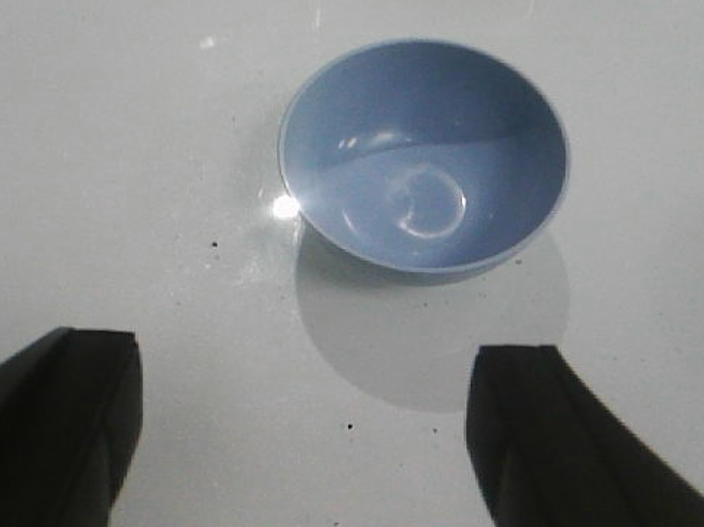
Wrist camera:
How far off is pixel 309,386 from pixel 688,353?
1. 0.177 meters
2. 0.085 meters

1.

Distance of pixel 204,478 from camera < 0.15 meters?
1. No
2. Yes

1.

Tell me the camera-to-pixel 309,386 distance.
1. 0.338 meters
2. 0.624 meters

1.

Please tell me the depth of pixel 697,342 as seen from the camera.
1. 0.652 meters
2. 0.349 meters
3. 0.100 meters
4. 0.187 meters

2.

